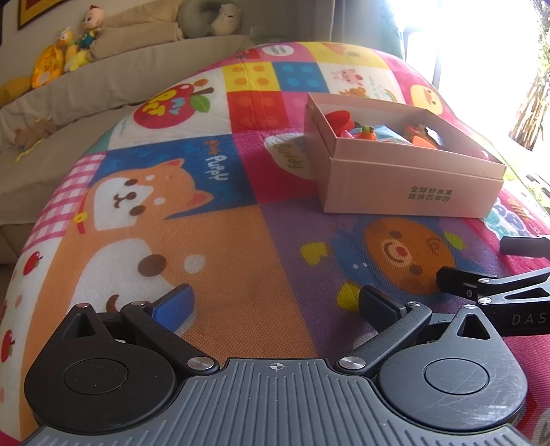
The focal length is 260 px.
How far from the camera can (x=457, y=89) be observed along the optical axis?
184.9cm

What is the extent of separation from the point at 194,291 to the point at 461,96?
9.407ft

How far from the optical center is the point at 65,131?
0.78 meters

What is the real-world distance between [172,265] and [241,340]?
0.08 metres

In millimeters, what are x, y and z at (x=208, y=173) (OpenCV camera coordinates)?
(-75, -59, 276)

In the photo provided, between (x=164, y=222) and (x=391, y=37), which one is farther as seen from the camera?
(x=391, y=37)

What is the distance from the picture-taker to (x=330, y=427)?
0.130 ft

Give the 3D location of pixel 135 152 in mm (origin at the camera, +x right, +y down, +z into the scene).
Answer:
(-203, -107, 322)

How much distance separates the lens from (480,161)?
178 mm

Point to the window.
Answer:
(481, 41)

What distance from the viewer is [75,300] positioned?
0.450 ft

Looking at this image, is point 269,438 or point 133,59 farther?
point 133,59

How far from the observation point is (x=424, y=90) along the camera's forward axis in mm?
513

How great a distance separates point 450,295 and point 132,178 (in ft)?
1.11

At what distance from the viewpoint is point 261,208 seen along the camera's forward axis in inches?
8.88

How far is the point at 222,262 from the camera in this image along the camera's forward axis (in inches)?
6.96

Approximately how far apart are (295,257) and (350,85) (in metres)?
0.45

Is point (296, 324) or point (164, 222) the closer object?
point (296, 324)
